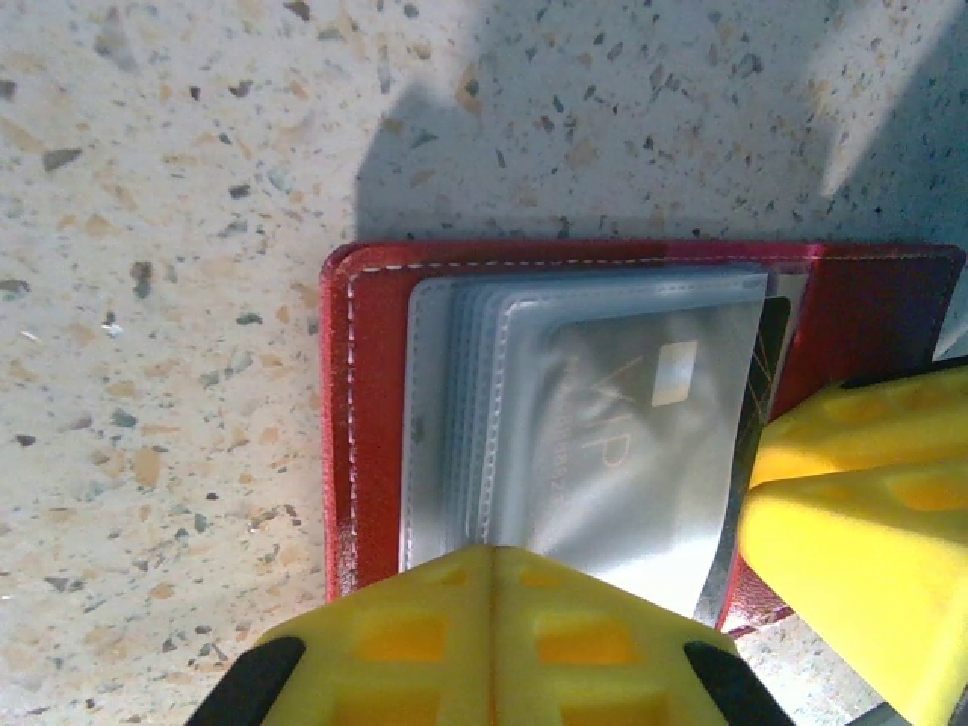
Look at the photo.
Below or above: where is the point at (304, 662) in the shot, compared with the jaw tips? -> Below
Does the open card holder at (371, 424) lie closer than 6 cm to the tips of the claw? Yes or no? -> Yes
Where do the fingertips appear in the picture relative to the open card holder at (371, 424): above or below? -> Below
